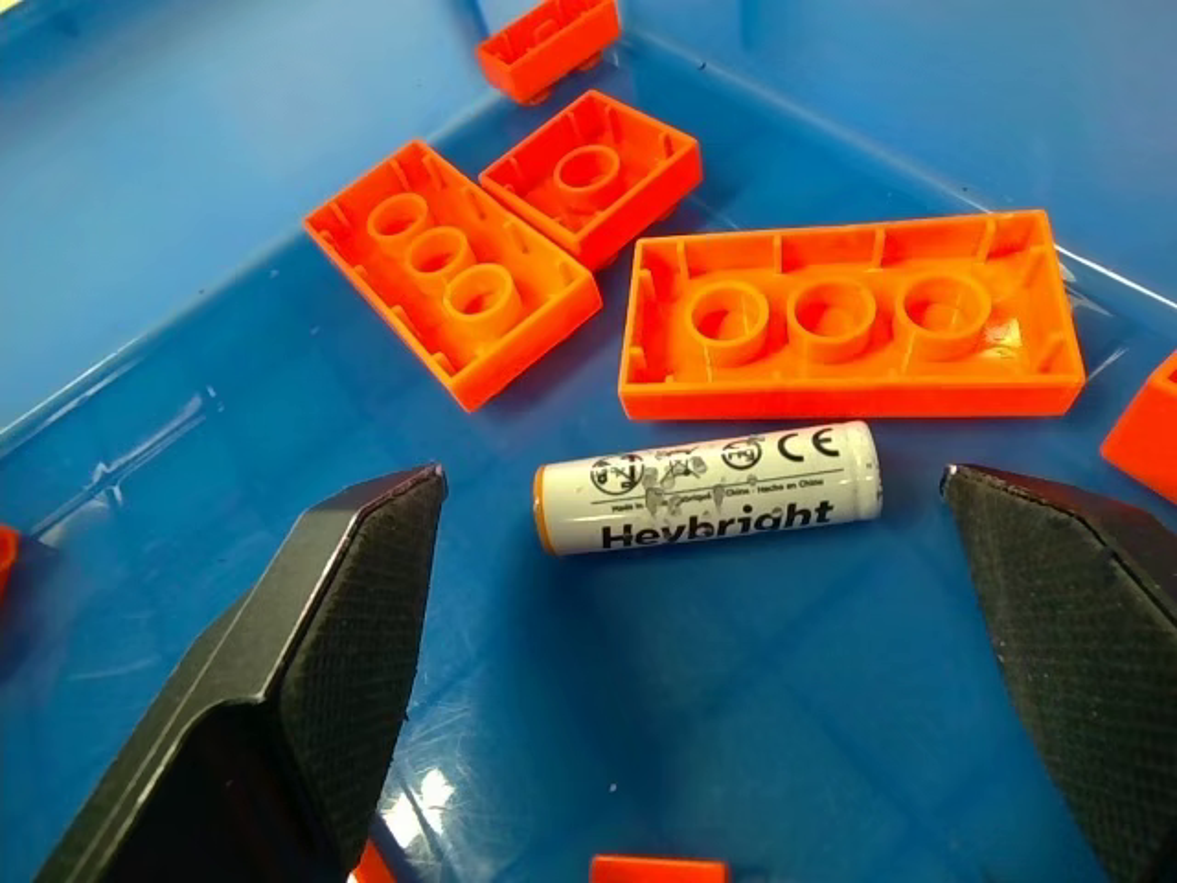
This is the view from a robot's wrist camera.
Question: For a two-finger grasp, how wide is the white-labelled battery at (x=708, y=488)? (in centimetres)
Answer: 1.4

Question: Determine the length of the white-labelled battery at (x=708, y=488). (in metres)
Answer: 0.048

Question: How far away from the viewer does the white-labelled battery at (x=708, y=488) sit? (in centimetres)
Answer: 10.3

